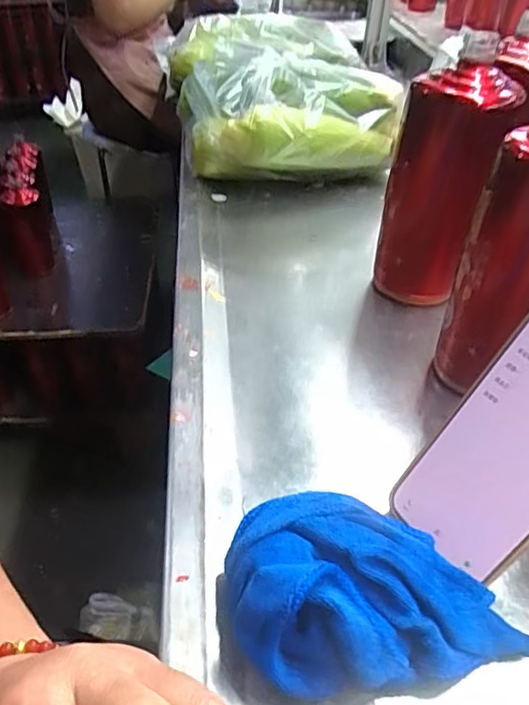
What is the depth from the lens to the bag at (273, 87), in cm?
76.6
